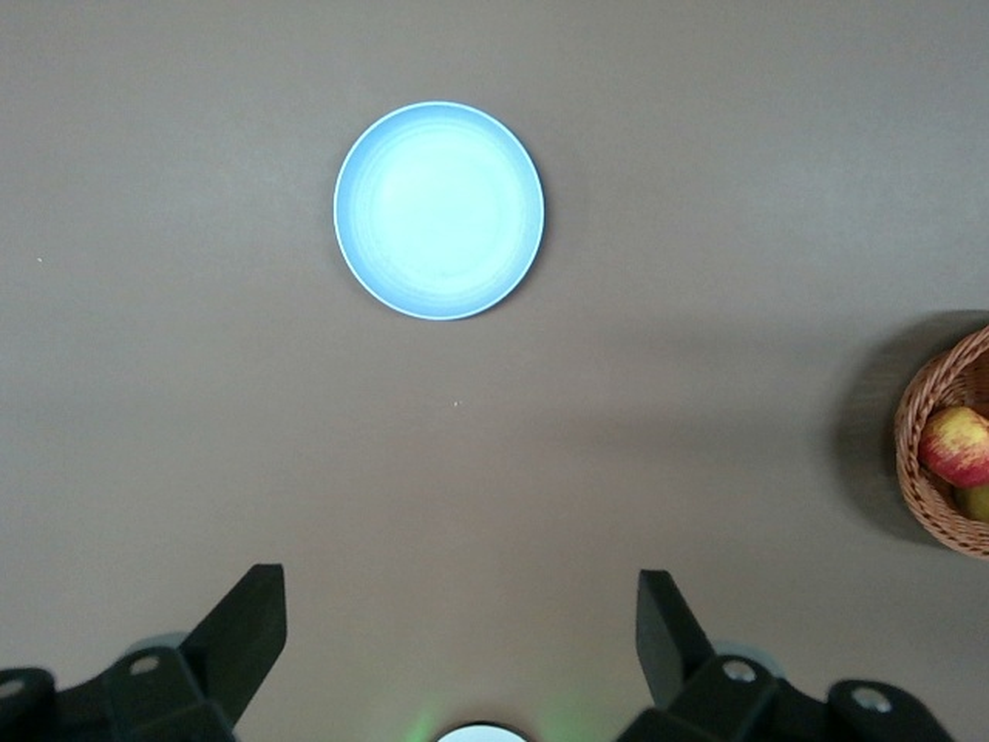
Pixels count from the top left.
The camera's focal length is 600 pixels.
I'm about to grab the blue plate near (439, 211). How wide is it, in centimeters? 20.1
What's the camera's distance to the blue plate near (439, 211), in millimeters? 579
